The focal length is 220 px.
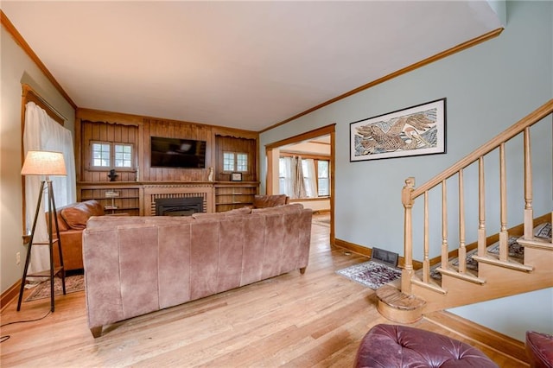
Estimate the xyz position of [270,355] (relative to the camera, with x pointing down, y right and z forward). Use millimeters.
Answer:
(1174, -38, 1524)

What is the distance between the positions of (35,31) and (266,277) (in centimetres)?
342

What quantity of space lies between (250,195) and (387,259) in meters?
4.35

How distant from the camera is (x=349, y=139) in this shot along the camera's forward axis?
3.75m

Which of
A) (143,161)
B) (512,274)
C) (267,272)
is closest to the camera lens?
(512,274)

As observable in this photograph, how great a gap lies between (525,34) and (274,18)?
234 cm

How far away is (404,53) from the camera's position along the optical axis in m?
2.60

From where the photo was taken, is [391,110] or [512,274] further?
[391,110]

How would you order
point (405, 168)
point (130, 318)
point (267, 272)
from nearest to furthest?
point (130, 318) → point (267, 272) → point (405, 168)

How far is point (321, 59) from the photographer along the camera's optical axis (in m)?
2.71

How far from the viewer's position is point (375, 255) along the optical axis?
3.28 metres

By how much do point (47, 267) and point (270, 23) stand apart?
3.77 meters

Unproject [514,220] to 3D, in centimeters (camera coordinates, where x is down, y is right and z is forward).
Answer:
(35, 228, 213)

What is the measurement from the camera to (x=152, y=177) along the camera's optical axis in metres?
5.29

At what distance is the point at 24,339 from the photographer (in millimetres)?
1673

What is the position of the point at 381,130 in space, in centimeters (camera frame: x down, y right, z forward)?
(-79, 153, 325)

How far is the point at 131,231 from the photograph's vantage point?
5.63ft

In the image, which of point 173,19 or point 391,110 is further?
point 391,110

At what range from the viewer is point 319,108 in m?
4.38

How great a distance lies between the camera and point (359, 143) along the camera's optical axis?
3.58 m

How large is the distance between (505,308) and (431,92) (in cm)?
233

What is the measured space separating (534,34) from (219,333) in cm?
378

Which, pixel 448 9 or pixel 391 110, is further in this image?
pixel 391 110
